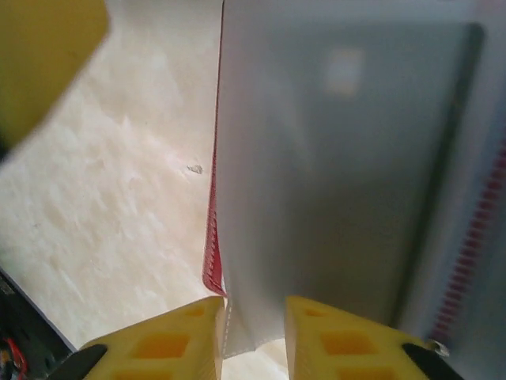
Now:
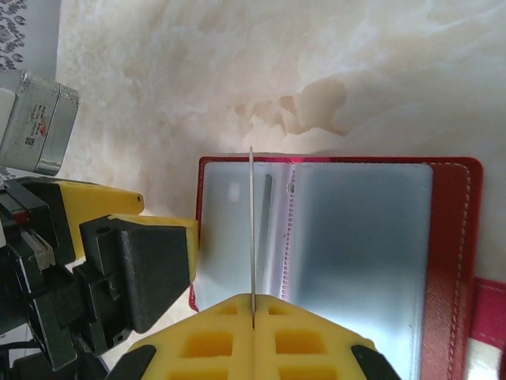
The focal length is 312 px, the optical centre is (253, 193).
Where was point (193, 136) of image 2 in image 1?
out of view
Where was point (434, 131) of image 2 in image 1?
out of view
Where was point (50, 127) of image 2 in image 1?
moved
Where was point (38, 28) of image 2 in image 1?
out of view
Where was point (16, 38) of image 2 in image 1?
out of view
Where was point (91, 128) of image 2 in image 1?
out of view
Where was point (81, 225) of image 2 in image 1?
out of view
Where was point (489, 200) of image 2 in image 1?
out of view
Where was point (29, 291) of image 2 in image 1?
out of view
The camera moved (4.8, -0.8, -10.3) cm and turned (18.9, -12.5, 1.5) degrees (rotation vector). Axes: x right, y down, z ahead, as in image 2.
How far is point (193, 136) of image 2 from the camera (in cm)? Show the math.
Same point in image 1: out of view, so can't triangulate
Depth: about 22.7 cm
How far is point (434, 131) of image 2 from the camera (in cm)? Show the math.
Same point in image 1: out of view, so can't triangulate
Depth: about 11.7 cm
